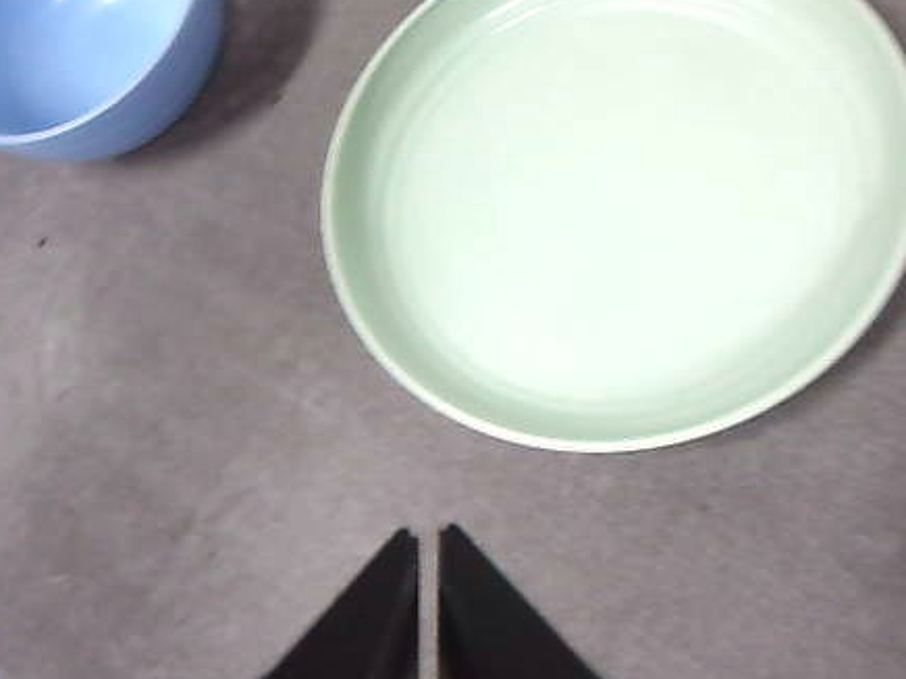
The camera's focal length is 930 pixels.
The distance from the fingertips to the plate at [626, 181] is 24.5cm.
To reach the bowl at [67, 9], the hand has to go left.
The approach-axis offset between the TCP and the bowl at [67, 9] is 35.9cm.
